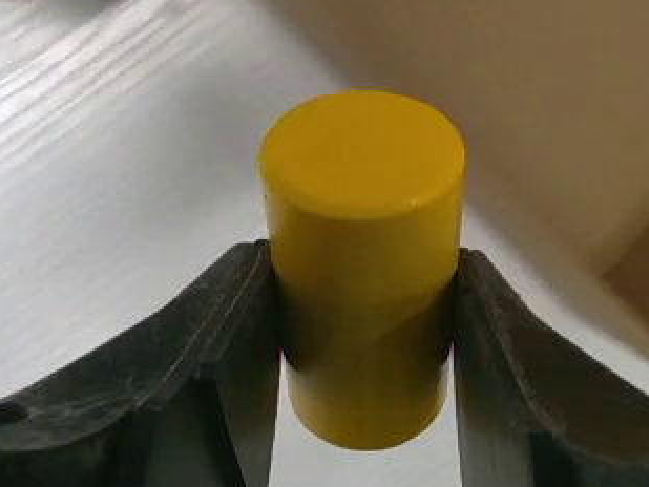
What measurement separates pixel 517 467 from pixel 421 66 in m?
0.226

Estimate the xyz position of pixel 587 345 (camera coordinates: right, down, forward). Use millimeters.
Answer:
(102, 39, 315)

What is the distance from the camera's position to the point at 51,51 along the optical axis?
0.850ft

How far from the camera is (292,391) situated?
15.0cm

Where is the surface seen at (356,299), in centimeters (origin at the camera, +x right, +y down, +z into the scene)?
(0.5, 0.8, 12.1)

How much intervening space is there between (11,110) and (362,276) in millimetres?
182

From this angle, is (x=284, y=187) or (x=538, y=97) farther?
(x=538, y=97)

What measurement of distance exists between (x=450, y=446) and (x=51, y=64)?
0.194 m

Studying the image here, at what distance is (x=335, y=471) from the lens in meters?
0.305

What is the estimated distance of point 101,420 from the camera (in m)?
0.074

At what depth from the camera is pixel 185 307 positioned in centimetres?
11.1

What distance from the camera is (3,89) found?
0.850 ft

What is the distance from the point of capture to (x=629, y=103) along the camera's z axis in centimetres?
29.6

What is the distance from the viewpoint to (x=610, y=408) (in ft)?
0.251

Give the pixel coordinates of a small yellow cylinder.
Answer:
(364, 257)

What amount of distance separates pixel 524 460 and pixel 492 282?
57 mm

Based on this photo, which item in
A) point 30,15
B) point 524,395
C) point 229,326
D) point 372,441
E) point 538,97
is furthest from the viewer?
point 538,97

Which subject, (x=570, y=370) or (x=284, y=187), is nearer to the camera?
(x=570, y=370)
